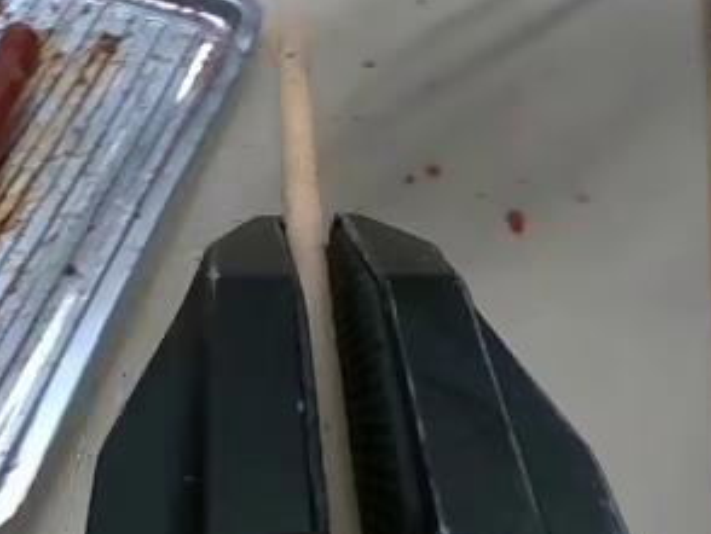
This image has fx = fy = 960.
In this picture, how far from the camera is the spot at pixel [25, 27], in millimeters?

310 mm.

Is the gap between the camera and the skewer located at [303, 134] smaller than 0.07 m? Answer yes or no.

No.

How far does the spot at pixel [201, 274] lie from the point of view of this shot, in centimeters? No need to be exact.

8 cm.

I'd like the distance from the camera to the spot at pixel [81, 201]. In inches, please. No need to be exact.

11 in.

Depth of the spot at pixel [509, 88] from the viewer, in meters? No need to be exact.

0.36 m.

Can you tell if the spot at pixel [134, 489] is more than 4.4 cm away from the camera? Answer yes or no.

Yes.

